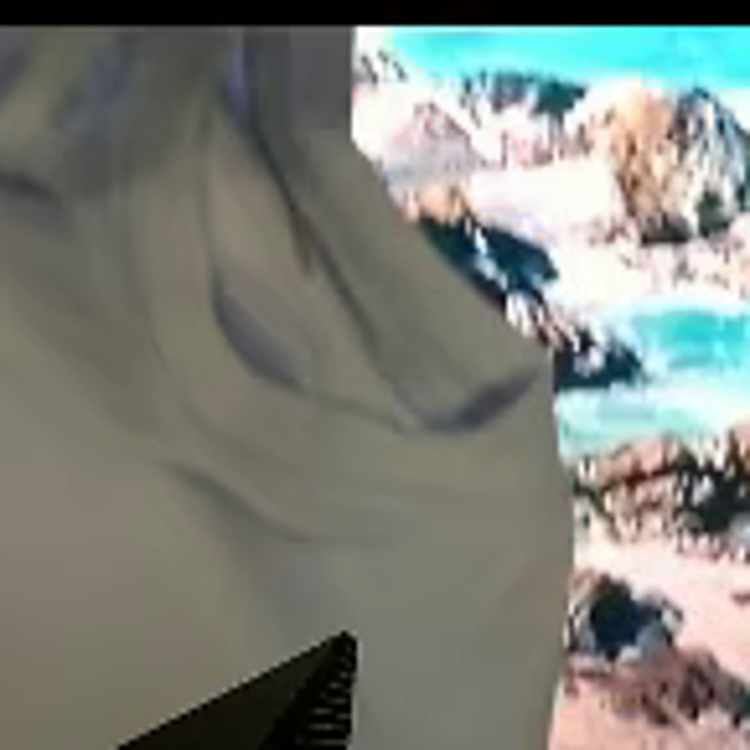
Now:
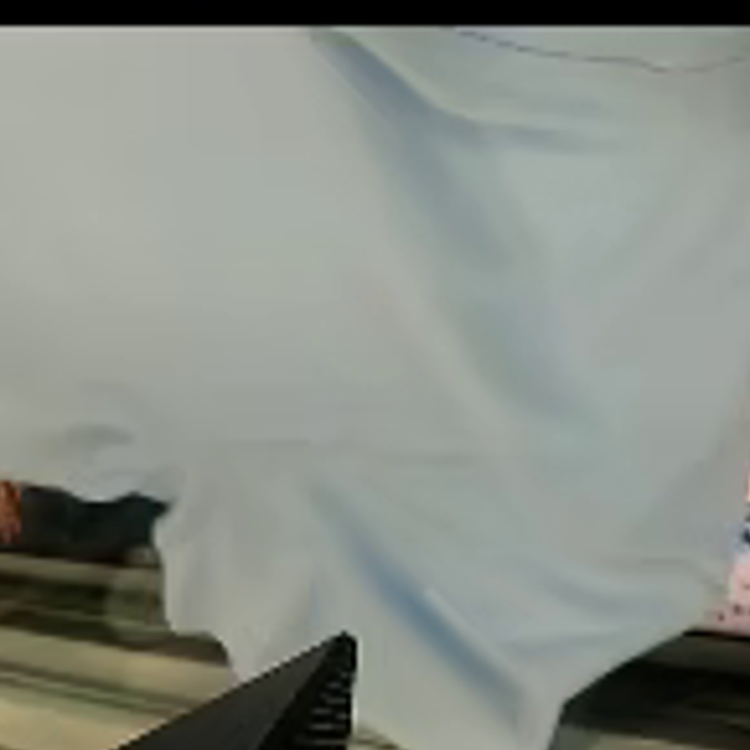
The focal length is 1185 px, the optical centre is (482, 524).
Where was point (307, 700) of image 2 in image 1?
on the gripper
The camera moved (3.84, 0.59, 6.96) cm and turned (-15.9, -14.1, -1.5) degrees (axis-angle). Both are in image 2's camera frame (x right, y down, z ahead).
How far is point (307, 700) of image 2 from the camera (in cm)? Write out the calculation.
Same point in image 1: it moves with the camera, so can't triangulate
Depth by eye ≈ 15.5 cm
